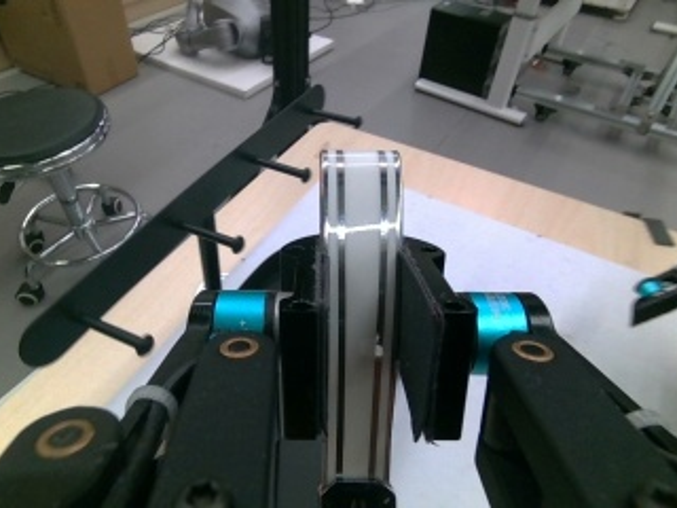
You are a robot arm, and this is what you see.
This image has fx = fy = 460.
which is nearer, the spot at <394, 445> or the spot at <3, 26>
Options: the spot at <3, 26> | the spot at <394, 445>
the spot at <394, 445>
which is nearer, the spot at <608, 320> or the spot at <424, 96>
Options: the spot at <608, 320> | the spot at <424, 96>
the spot at <608, 320>
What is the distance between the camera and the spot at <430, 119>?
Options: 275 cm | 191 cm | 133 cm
191 cm
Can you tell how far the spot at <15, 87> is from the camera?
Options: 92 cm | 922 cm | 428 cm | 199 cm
199 cm
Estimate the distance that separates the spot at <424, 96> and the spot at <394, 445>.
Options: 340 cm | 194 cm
194 cm
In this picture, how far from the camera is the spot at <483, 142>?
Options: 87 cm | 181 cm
181 cm
